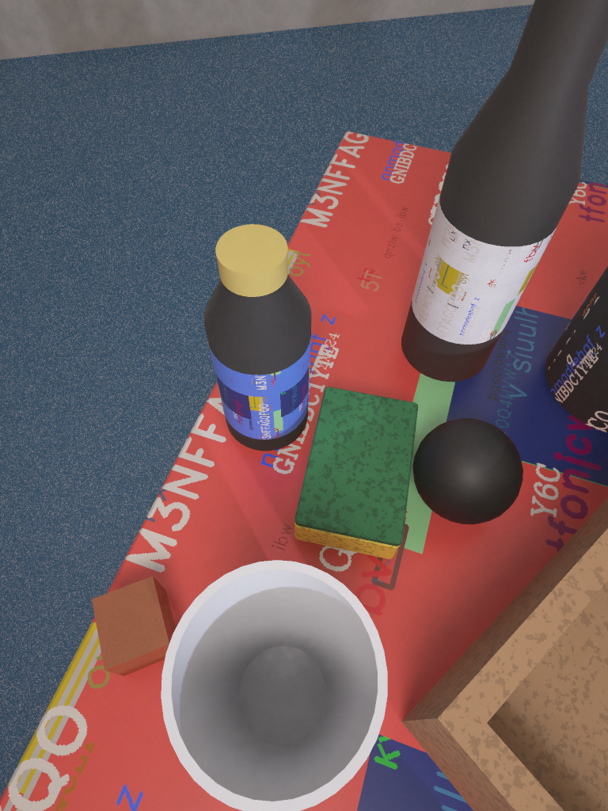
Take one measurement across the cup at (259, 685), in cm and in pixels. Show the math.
True size ≈ 6.7 cm
Edges: (161, 685), (387, 685)
Size in the image = 387 − 161 = 226 px
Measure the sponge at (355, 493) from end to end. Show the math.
True size ≈ 8.8 cm
Edges: (344, 548), (377, 396)
Size in the image = √((377 − 344)² + (548 − 396)²) = 156 px
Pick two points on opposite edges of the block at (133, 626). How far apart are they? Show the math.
True size ≈ 3.9 cm
Edges: (124, 587), (144, 667)
Size in the image = √((144 − 124)² + (667 − 587)²) = 82 px
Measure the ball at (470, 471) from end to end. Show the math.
True size ≈ 5.4 cm
Edges: (413, 471), (522, 471)
Size in the image = 522 − 413 = 109 px
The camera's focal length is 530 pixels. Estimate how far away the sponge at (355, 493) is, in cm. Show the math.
Depth = focal length × true size ÷ size in the image = 530 × 8.8 ÷ 156 = 29.9 cm
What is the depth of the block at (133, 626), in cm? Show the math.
Depth = focal length × true size ÷ size in the image = 530 × 3.9 ÷ 82 = 25.2 cm
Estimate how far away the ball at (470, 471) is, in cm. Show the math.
Depth = focal length × true size ÷ size in the image = 530 × 5.4 ÷ 109 = 26.3 cm
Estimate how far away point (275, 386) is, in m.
0.264
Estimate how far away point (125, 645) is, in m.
0.236
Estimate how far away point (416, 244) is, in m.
0.419
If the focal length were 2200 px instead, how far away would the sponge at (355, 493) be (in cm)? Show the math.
Depth = focal length × true size ÷ size in the image = 2200 × 8.8 ÷ 156 = 124.1 cm
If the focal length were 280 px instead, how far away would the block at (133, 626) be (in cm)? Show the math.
Depth = focal length × true size ÷ size in the image = 280 × 3.9 ÷ 82 = 13.3 cm
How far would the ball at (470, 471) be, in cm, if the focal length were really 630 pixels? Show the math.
Depth = focal length × true size ÷ size in the image = 630 × 5.4 ÷ 109 = 31.2 cm
